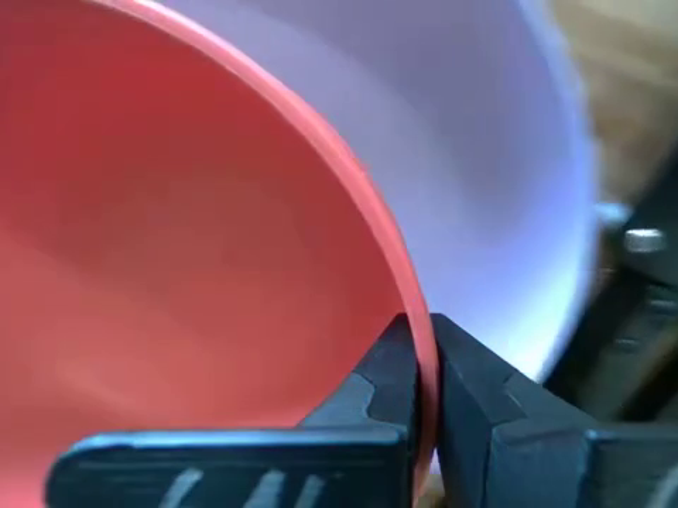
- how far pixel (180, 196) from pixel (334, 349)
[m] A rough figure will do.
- Just about 0.06 m.
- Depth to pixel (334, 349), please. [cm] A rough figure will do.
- About 12 cm.
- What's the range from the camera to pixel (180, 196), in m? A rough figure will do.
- It's 0.12 m away.
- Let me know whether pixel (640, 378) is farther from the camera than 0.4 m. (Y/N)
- N
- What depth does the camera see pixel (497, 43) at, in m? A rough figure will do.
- About 0.15 m.
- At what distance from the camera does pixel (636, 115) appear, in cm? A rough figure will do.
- That's 16 cm.
